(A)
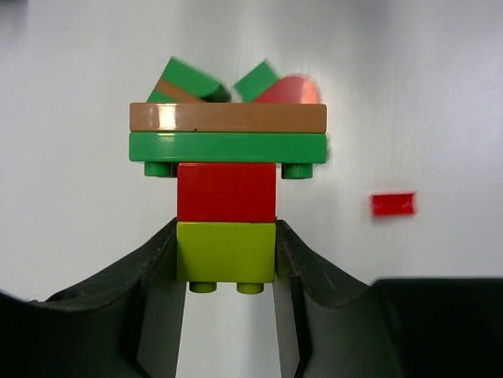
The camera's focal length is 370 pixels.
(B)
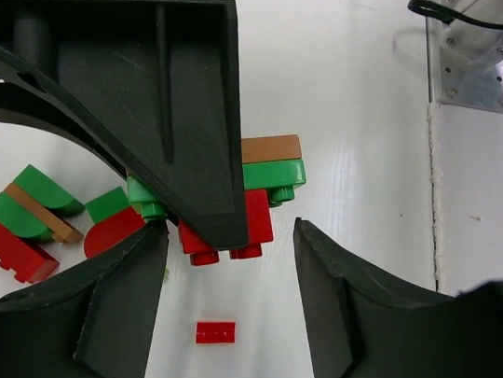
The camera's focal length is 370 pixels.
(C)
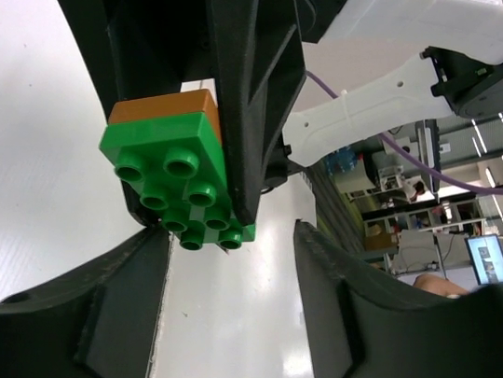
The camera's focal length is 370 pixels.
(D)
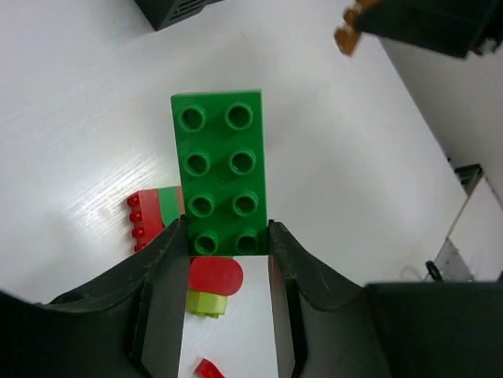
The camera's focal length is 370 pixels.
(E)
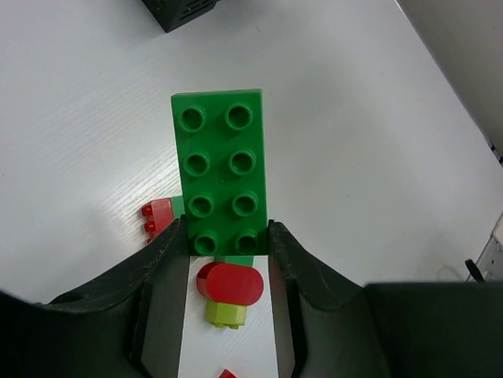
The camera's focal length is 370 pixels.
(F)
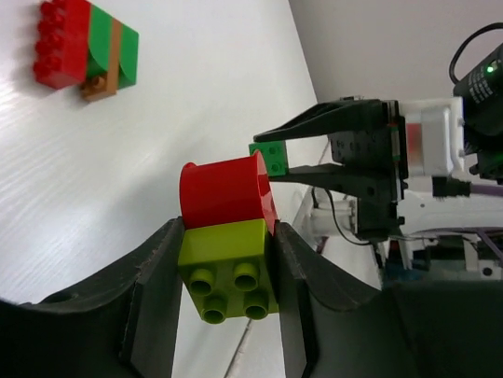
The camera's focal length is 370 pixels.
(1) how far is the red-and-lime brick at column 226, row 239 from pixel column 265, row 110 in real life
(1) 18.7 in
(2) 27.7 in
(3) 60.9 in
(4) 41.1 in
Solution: (1)
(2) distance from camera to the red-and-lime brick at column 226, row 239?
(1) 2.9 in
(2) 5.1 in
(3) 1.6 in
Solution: (2)
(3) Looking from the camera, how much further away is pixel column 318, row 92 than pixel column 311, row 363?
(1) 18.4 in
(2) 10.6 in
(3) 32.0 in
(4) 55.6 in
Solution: (3)
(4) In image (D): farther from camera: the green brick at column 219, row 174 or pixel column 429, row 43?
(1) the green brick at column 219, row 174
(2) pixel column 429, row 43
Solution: (2)
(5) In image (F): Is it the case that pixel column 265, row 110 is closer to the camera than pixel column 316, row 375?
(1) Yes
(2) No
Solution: (2)
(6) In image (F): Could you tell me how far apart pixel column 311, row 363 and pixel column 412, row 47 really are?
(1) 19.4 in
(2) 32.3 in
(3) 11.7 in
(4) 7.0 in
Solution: (2)
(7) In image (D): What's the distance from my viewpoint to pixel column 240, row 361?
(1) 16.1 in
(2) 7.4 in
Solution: (1)
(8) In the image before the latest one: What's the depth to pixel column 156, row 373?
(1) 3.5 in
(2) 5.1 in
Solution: (1)
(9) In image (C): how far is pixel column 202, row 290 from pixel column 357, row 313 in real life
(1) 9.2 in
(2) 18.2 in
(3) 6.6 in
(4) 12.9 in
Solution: (2)
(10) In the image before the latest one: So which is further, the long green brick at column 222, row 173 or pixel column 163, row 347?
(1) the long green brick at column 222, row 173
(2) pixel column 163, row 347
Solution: (1)
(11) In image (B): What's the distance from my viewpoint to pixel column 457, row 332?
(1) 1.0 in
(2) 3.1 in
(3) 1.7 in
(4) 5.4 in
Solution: (3)
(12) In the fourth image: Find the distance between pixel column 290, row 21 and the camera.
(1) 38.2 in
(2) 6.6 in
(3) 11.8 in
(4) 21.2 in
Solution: (4)
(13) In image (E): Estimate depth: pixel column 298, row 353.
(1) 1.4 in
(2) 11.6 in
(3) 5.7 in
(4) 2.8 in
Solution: (4)
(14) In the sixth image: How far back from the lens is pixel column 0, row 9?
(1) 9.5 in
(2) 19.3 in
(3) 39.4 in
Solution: (1)
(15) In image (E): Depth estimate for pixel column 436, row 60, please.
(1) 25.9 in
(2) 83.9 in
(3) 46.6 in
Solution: (1)
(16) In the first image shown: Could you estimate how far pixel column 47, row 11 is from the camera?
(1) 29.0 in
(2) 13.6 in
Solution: (2)
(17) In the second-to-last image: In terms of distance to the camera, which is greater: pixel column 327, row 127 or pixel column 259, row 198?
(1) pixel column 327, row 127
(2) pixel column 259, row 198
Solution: (1)
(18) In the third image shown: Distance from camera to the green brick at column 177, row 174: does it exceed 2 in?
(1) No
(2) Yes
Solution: (2)
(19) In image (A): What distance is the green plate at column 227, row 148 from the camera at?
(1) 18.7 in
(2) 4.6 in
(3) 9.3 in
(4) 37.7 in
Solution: (2)
